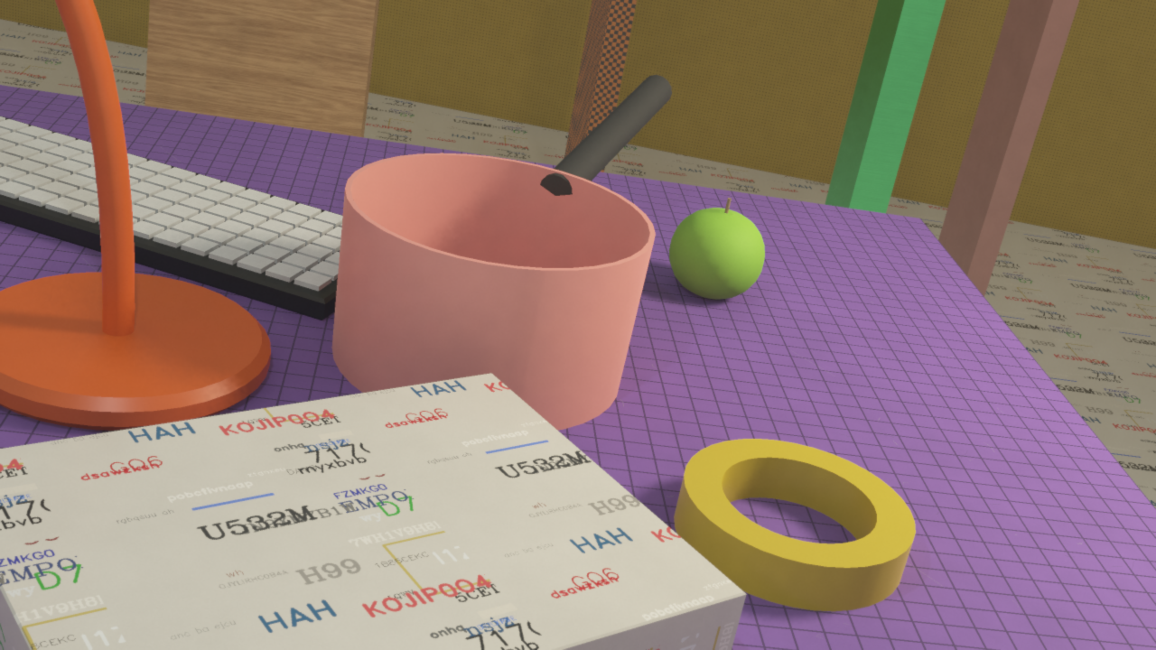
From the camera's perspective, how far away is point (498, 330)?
27.60 inches

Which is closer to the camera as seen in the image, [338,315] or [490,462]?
[490,462]

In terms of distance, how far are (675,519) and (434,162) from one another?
10.75 inches

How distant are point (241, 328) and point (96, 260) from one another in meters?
0.144

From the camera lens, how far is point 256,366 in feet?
2.354

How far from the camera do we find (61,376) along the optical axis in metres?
0.668

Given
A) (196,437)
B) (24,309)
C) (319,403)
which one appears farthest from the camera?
(24,309)

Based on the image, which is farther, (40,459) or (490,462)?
(490,462)

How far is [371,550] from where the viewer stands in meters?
0.532

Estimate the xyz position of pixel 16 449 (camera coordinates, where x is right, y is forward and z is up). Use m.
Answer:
(-0.222, 0.552, -0.049)

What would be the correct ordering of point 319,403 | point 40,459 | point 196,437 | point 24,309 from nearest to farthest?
1. point 40,459
2. point 196,437
3. point 319,403
4. point 24,309

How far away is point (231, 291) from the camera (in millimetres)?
824

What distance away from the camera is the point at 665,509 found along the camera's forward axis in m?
0.689

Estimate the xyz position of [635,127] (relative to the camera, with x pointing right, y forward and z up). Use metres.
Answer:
(0.037, 0.914, 0.129)

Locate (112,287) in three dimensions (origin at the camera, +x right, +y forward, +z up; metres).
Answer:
(-0.234, 0.703, 0.019)

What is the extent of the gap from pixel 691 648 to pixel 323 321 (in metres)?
0.354

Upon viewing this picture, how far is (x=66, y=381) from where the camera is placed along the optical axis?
2.183ft

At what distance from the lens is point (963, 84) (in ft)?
12.175

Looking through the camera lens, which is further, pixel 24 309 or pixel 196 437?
pixel 24 309

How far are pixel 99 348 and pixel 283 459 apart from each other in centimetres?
17.5

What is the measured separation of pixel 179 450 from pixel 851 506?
32.7cm

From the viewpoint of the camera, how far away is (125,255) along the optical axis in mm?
697

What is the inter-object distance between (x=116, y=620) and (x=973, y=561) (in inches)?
16.46
